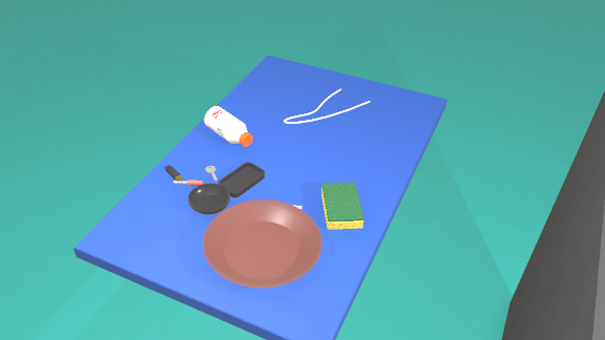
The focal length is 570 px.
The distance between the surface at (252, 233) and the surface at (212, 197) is 5.1 inches.
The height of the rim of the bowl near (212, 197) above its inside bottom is 0.7 inches.
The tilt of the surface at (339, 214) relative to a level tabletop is 2 deg.
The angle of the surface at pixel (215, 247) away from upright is 57 deg.
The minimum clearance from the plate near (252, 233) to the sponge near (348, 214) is 1.0 inches.
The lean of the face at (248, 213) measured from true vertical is 57 deg.
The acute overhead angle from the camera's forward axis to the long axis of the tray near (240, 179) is 38 deg.
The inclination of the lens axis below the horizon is 40 deg.
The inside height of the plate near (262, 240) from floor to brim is 0.9 inches.
